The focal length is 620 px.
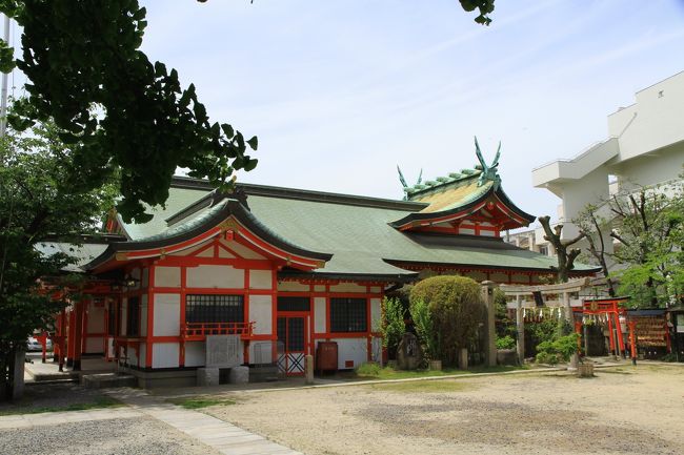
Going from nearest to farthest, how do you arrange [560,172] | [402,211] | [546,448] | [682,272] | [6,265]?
1. [546,448]
2. [6,265]
3. [682,272]
4. [402,211]
5. [560,172]

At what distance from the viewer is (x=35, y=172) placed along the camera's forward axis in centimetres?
1541

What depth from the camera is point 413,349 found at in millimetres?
20766

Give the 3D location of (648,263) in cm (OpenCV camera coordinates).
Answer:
(1285, 150, 2602)

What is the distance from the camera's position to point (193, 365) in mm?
17797

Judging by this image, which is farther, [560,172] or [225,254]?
[560,172]

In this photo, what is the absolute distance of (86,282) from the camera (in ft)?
60.4

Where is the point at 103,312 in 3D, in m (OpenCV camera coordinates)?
(-9.15, 3.27, 23.84)

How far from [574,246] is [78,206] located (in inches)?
1551

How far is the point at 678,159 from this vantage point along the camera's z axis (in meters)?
42.4

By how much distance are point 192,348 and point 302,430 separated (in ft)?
27.4

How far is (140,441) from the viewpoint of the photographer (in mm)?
9539

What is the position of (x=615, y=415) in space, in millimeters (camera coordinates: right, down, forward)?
(5063, 3492, 11516)

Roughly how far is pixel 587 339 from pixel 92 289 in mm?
19690

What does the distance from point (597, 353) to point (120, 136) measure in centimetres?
2551

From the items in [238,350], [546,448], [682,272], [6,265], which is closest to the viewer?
[546,448]

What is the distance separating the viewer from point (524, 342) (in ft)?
78.1

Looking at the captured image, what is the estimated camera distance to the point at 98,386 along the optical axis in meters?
17.4

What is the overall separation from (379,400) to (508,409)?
297cm

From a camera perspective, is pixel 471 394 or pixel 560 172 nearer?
pixel 471 394

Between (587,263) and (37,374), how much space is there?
3312 cm

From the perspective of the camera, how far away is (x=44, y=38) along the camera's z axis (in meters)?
5.17
